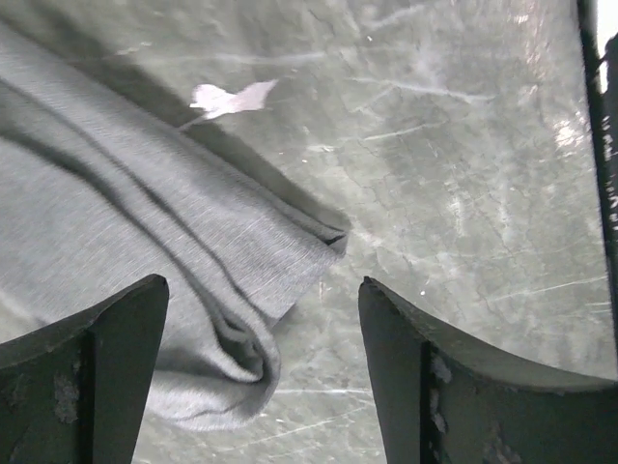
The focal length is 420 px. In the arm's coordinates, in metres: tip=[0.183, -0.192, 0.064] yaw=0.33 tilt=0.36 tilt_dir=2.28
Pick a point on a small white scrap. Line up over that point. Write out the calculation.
Small white scrap: at (217, 101)
Spot straight below the gripper: (278, 223)
Error right in the image ≈ -0.026 m
Error up in the image ≈ 0.050 m
Image right, in the arm's axes = (cos(yaw), sin(yaw)) = (cos(0.33), sin(0.33)) = (0.946, 0.324)
Image up, in the arm's axes = (-sin(yaw), cos(yaw)) = (-0.324, 0.946)
Move = error right · image right + error up · image up = -0.026 · (0.946, 0.324) + 0.050 · (-0.324, 0.946) = (-0.041, 0.039) m
Target = tip + move = (0.183, -0.192) + (-0.041, 0.039) = (0.142, -0.153) m
Distance to move = √((-0.041)² + 0.039²) = 0.057 m
Lined up already (within 0.02 m)? 0.057 ≥ 0.02, so no
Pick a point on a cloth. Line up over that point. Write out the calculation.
Cloth: at (87, 200)
Spot straight below the gripper: (278, 223)
Error right in the image ≈ -0.087 m
Error up in the image ≈ 0.006 m
Image right, in the arm's axes = (cos(yaw), sin(yaw)) = (cos(0.33), sin(0.33)) = (0.946, 0.324)
Image up, in the arm's axes = (-sin(yaw), cos(yaw)) = (-0.324, 0.946)
Move = error right · image right + error up · image up = -0.087 · (0.946, 0.324) + 0.006 · (-0.324, 0.946) = (-0.084, -0.023) m
Target = tip + move = (0.183, -0.192) + (-0.084, -0.023) = (0.099, -0.215) m
Distance to move = √((-0.084)² + (-0.023)²) = 0.087 m
Lined up already (within 0.02 m)? 0.087 ≥ 0.02, so no
